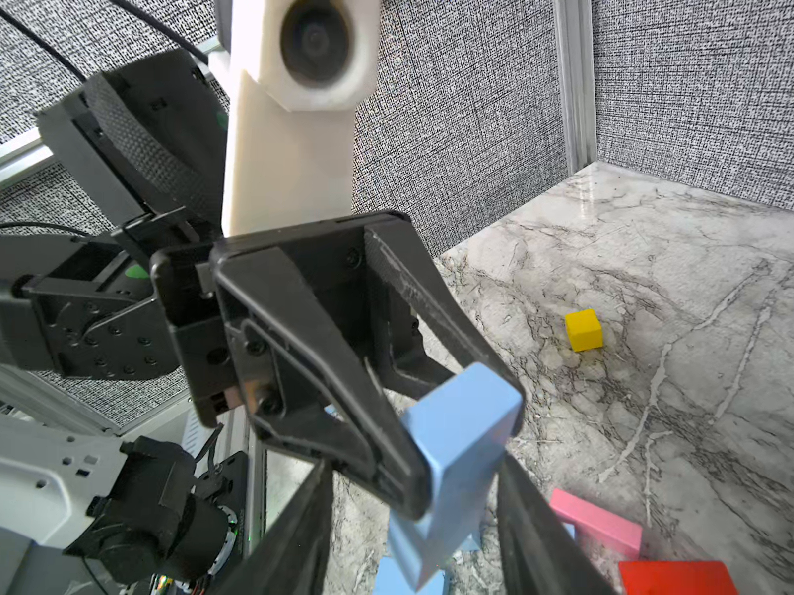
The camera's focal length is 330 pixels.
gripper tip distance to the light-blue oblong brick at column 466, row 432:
2.6 centimeters
